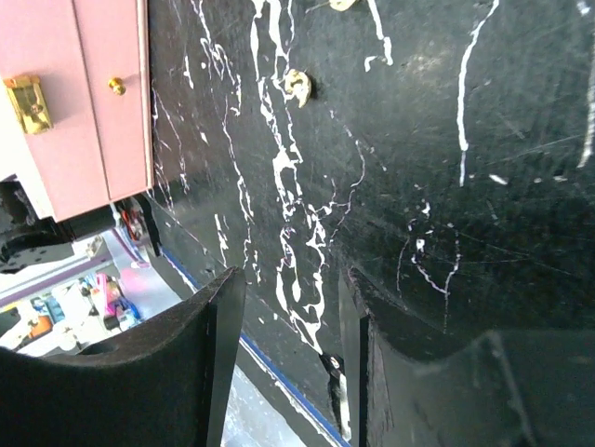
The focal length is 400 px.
Prompt: Depth to the loose stud @ (297, 86), please.
A. 273 mm
B. 73 mm
C. 38 mm
D. 141 mm
Response: D

Prompt: How far off is point (497, 74) from whoever took this picture?
A. 90 mm
B. 20 mm
C. 43 mm
D. 188 mm
Response: A

Prompt: If I'm looking through this camera, how far away is point (174, 18)?
A. 201 mm
B. 293 mm
Response: A

Prompt: Estimate the camera's range to the table @ (521, 186).
A. 95 mm
B. 171 mm
Response: A

